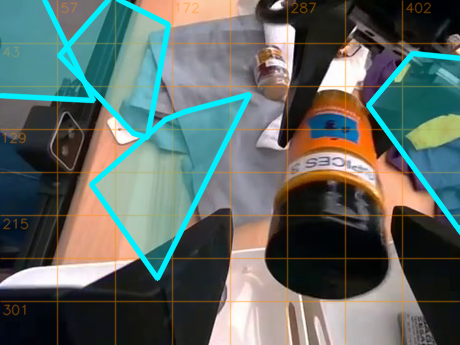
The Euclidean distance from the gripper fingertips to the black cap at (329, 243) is 1.0 cm.
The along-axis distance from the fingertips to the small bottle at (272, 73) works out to 28.6 cm.
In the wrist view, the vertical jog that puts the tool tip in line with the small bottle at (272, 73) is 3.6 cm up.
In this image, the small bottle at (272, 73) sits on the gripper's left.
